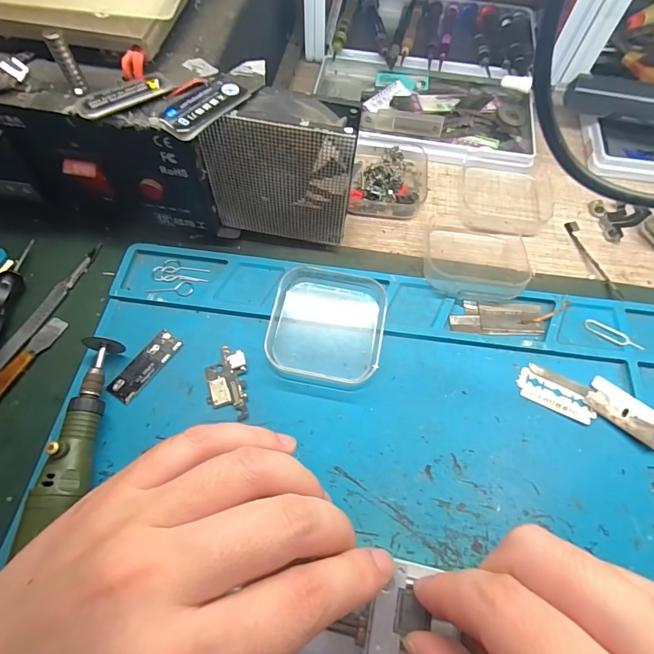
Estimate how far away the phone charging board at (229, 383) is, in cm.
21.6
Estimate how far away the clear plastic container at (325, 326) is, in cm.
22.5
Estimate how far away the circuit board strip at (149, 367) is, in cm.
21.9
